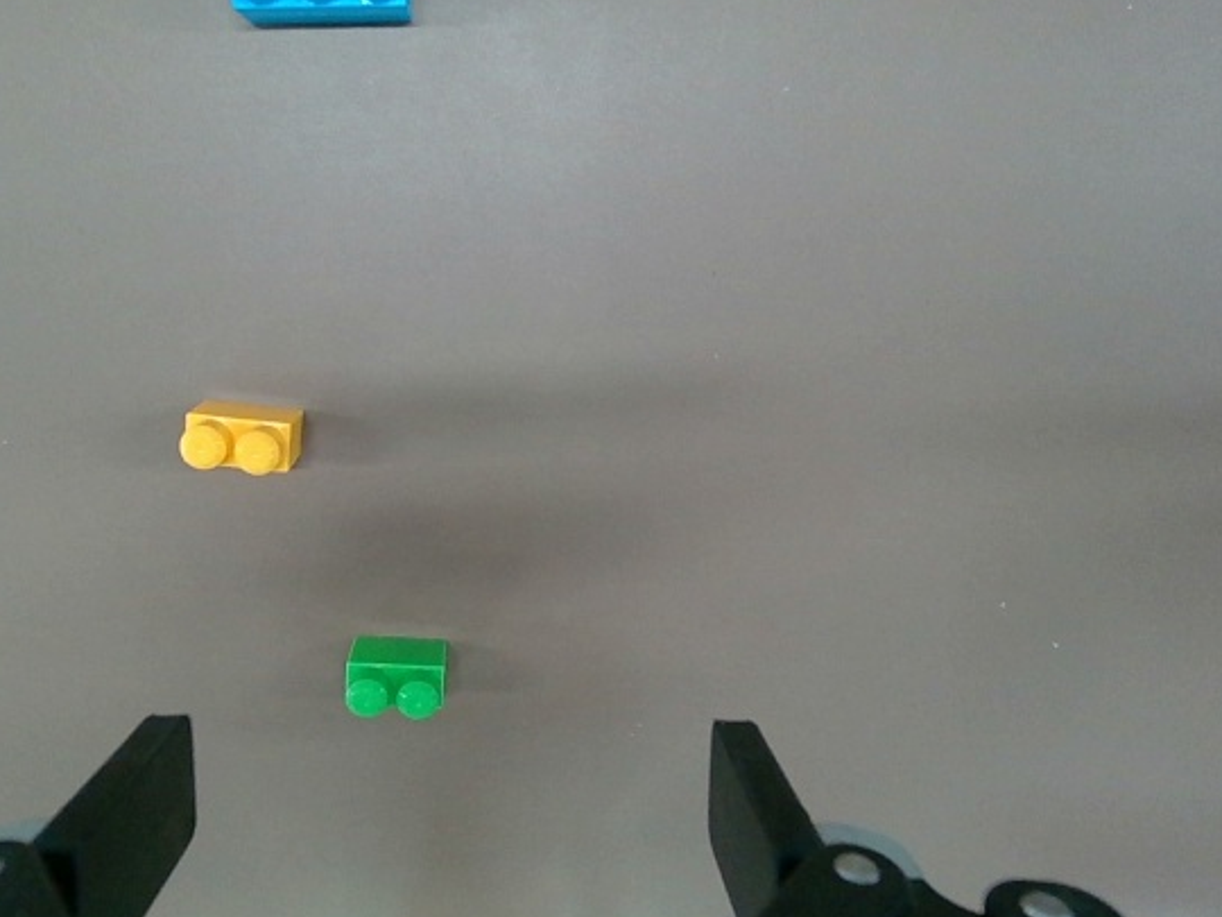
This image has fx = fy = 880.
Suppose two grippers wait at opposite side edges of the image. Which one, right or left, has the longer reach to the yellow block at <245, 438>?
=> right
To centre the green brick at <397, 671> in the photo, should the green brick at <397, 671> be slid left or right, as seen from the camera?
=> right
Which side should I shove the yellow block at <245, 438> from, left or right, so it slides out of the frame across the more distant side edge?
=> left
